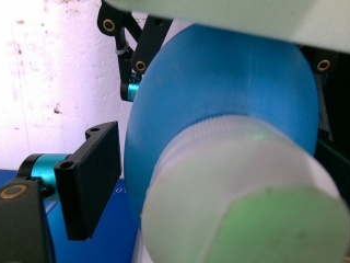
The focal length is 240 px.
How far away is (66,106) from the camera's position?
11.49 inches

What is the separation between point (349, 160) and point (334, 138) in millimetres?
340

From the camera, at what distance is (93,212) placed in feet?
0.266

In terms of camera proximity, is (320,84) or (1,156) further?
(320,84)

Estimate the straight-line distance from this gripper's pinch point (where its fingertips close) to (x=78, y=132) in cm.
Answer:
23.1

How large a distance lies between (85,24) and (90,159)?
0.234m

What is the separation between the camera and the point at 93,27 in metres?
0.265

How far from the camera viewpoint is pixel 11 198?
6.2 centimetres

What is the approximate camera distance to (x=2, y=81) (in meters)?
0.283

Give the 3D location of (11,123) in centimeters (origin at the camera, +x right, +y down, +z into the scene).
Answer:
(-20.2, -1.0, 29.8)

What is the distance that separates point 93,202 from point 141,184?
20mm

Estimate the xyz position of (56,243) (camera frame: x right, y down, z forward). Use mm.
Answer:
(-102, 97, 206)

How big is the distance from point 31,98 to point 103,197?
256 millimetres

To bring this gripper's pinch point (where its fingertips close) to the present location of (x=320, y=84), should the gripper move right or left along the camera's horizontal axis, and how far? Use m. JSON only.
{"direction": "right", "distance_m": 0.203}

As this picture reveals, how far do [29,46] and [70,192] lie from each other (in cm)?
26.4

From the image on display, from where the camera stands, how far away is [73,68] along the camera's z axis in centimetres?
27.8

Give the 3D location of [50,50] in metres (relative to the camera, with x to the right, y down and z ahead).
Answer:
(-0.141, -0.091, 0.272)

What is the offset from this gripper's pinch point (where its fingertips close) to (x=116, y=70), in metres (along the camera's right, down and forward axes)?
(-0.081, -0.078, 0.165)

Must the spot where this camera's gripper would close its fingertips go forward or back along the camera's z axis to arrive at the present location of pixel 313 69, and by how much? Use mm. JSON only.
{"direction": "back", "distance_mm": 20}

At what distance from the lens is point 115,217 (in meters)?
0.245

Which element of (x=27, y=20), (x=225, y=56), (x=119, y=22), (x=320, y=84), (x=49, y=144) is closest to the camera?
(x=225, y=56)

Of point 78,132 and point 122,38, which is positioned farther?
point 78,132

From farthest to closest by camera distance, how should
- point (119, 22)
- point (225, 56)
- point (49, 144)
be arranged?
point (49, 144), point (119, 22), point (225, 56)

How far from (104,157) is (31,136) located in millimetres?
261

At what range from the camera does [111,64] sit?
10.88 inches

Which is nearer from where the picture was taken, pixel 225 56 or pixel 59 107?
pixel 225 56

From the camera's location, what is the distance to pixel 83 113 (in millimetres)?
294
